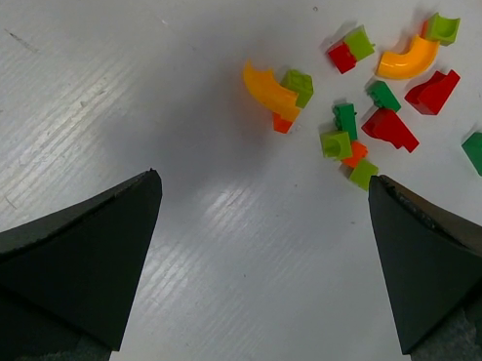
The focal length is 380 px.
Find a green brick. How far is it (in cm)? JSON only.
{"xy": [298, 82], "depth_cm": 21.9}
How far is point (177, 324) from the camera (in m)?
0.230
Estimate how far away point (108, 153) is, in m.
0.208
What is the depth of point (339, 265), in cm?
26.0
